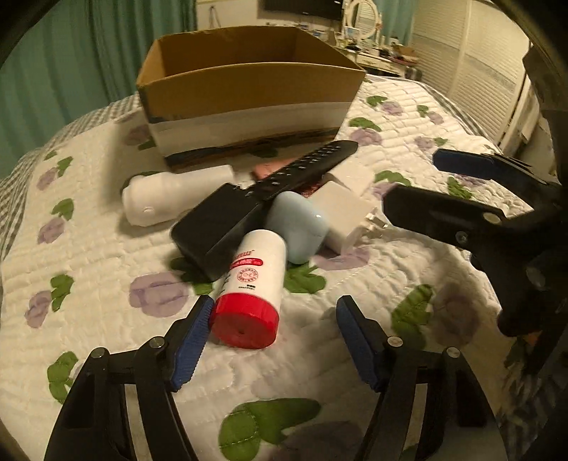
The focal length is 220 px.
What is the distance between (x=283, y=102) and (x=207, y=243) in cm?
14.1

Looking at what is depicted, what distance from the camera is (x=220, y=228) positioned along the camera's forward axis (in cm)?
14.6

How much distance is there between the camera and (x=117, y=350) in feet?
0.334

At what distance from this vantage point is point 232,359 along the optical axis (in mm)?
108

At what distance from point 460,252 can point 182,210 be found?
241 mm

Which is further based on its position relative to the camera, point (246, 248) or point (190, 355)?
point (246, 248)

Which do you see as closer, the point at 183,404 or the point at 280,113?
the point at 183,404

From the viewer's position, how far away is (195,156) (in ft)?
0.643

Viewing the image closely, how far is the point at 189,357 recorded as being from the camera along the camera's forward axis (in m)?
0.077

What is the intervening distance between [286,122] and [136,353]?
0.719 feet

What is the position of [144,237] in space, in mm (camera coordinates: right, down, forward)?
(-114, -5, 165)

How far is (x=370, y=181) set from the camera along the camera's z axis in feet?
0.679

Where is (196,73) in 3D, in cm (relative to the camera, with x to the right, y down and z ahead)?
(-5.7, -12.1, 11.3)

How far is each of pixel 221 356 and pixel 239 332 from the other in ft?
0.079

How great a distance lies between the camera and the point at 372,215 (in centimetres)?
16.7

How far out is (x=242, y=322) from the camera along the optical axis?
9.9cm
